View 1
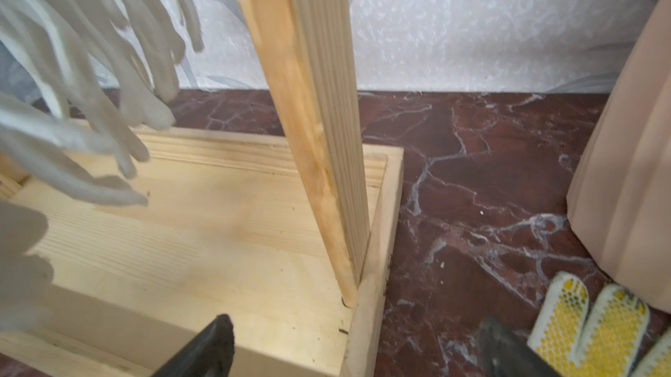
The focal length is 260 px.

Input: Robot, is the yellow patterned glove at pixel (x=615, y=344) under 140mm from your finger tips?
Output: no
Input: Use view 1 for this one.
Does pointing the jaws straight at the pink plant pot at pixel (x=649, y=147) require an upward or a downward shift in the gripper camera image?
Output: up
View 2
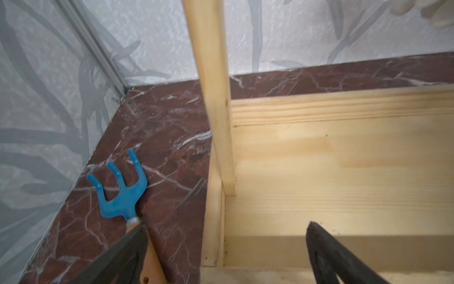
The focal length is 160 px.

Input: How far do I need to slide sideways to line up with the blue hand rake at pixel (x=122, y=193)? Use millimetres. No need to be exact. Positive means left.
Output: 157
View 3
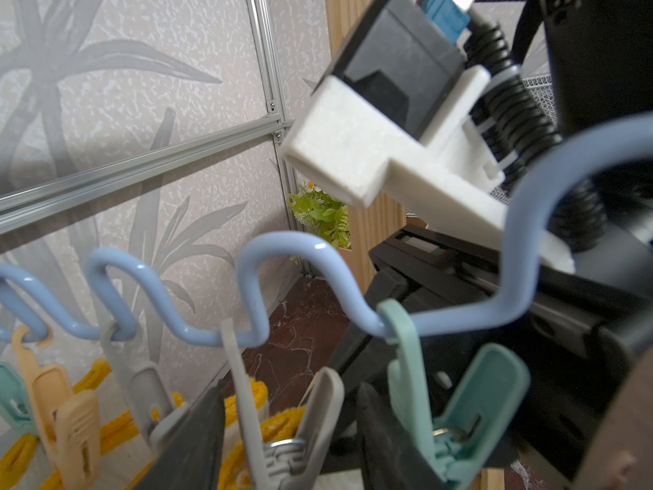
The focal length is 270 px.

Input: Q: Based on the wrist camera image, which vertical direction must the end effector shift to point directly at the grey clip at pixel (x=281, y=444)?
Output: down
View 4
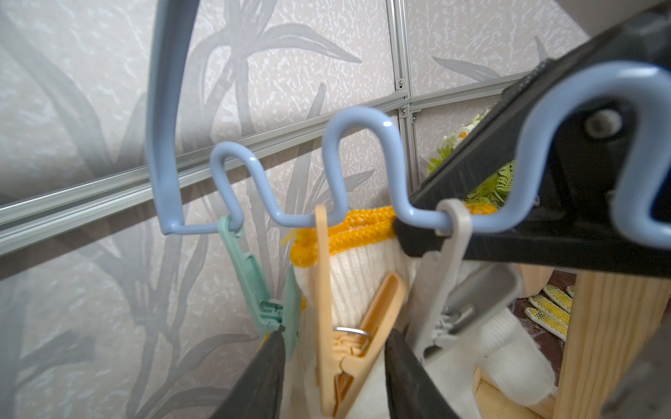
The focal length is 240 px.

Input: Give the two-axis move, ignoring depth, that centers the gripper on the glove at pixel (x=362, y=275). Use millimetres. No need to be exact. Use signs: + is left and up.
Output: (-11, 24)
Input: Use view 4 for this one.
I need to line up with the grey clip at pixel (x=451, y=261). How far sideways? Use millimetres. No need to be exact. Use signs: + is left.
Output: -39
